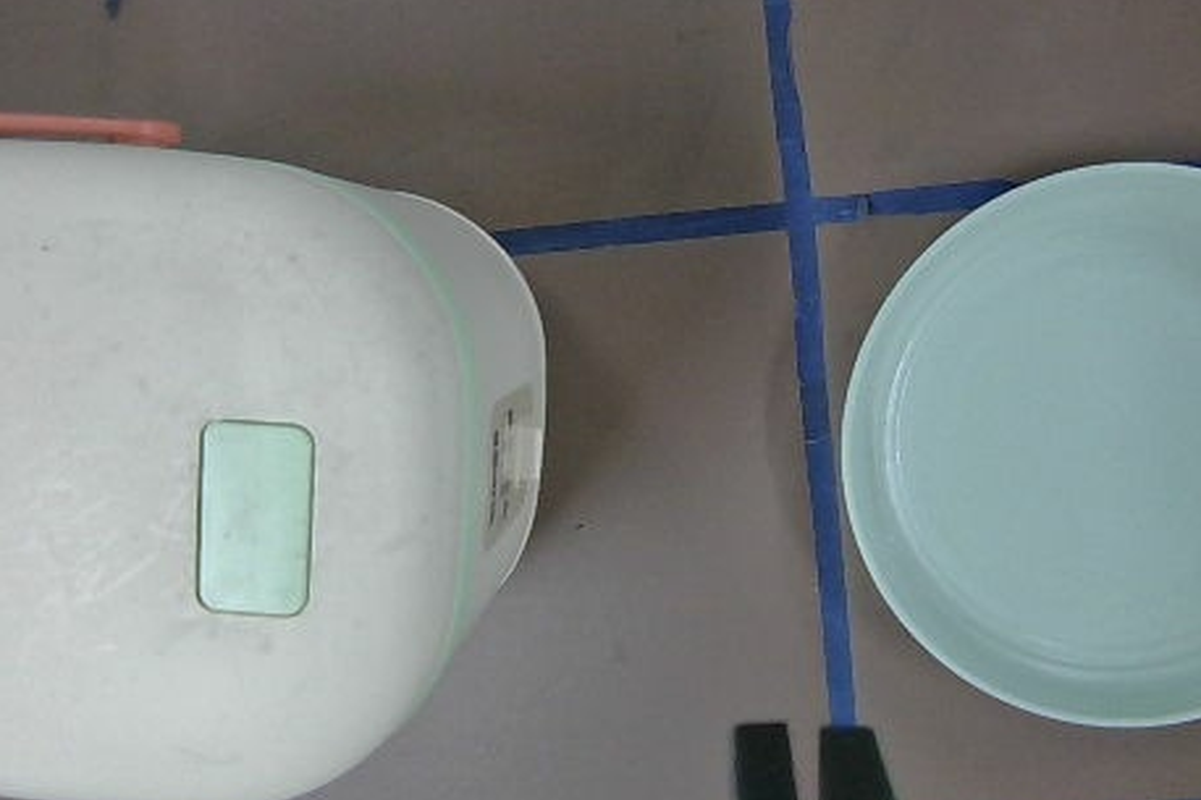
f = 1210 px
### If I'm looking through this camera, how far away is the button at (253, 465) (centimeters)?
About 28 cm from the camera.

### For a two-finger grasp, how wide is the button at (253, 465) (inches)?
About 1 in across.

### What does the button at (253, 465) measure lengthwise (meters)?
About 0.04 m.

